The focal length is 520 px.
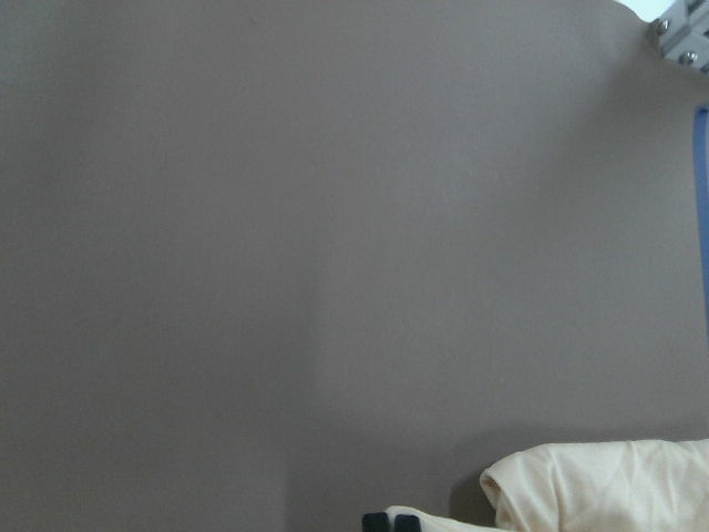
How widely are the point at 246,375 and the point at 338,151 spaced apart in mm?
116

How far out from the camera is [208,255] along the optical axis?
217mm

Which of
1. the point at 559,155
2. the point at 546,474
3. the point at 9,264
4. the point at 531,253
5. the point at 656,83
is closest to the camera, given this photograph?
the point at 9,264

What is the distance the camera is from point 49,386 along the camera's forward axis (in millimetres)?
185

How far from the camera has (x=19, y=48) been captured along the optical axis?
8.81 inches

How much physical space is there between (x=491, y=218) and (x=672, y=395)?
0.413 ft

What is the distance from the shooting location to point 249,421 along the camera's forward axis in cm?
19.8

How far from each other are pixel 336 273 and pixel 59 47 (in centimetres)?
16.0

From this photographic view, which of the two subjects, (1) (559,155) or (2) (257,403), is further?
(1) (559,155)

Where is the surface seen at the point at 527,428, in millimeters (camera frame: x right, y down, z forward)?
(76, 71, 228)

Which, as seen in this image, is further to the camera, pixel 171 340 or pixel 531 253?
pixel 531 253

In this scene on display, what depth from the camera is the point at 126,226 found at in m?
0.211

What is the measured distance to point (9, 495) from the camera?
0.171m

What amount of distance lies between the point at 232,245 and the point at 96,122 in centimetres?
7.9

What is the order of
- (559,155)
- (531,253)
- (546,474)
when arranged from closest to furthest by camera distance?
(546,474)
(531,253)
(559,155)

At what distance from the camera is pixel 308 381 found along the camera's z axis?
0.688ft

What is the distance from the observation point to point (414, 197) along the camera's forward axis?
0.837 ft

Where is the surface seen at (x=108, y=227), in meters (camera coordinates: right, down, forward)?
(-0.100, -0.017, 0.209)

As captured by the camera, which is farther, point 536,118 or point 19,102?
point 536,118

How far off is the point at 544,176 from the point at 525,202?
22 mm

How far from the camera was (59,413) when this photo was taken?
0.183 metres

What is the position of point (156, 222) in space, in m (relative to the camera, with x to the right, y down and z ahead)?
(-0.083, -0.020, 0.215)

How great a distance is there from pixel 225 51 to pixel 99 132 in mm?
74
